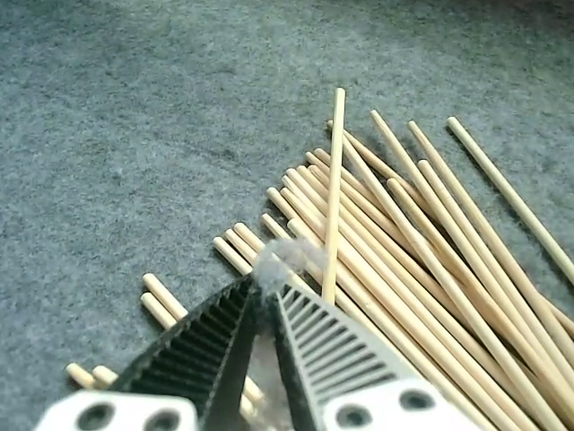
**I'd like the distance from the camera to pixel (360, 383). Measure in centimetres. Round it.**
about 8 cm

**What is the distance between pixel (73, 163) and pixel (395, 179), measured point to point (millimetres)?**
about 172 mm

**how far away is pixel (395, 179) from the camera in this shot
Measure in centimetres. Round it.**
about 21 cm

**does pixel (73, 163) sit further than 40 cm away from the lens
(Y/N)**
N

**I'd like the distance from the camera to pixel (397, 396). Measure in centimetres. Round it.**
about 7 cm

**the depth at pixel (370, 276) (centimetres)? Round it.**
about 18 cm

